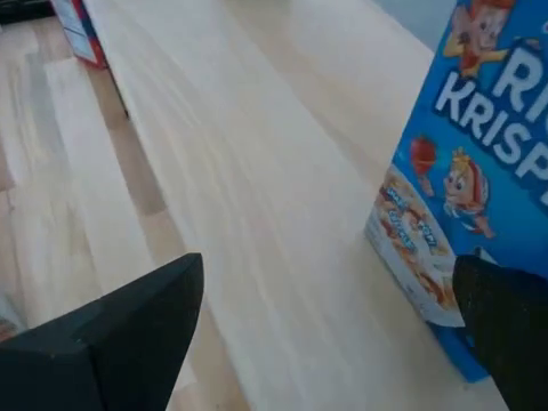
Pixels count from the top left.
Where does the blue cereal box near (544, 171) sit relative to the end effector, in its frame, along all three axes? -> Travel 0.041 m to the right, 0.036 m up and 0.021 m back.
